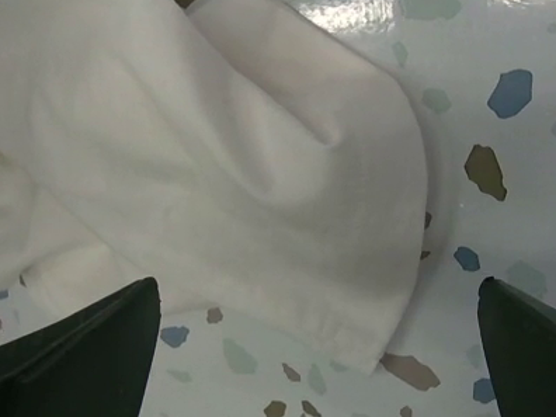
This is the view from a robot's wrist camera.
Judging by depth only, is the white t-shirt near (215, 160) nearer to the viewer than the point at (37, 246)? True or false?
True.
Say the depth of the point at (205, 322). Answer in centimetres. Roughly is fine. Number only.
26
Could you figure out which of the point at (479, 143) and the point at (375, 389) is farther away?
point at (375, 389)
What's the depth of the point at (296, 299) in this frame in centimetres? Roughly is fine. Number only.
22
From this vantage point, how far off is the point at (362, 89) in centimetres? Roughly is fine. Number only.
19
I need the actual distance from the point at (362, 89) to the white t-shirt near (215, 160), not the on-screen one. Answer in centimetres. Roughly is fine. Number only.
6
